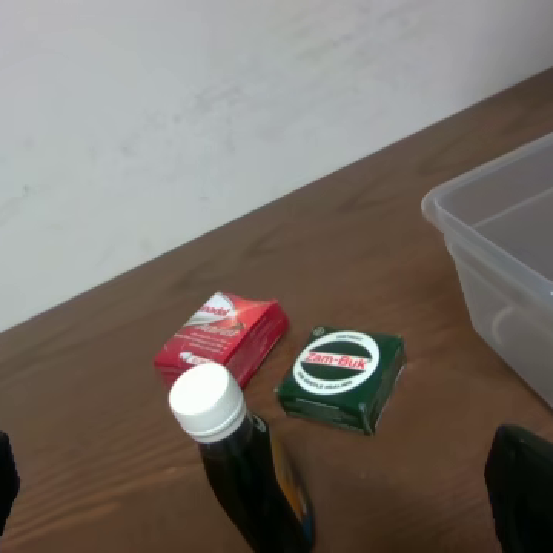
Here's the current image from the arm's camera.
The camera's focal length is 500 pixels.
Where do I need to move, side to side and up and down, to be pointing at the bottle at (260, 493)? Right 1.1 cm and down 11.4 cm.
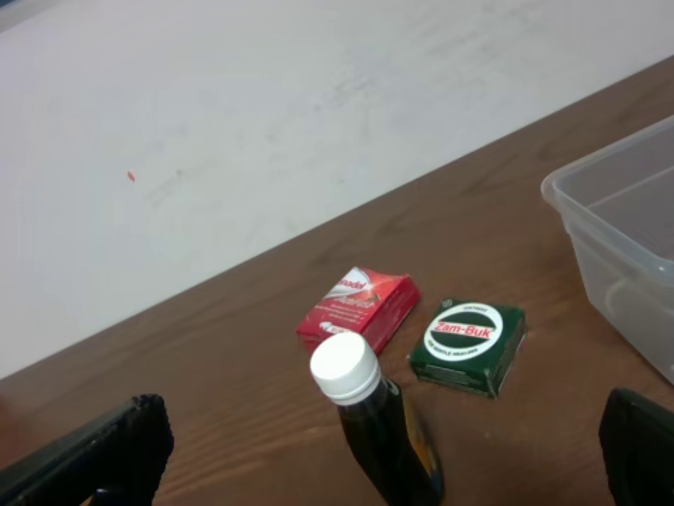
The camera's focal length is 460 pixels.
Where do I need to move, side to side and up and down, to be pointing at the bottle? Right 0.8 cm and down 10.6 cm.
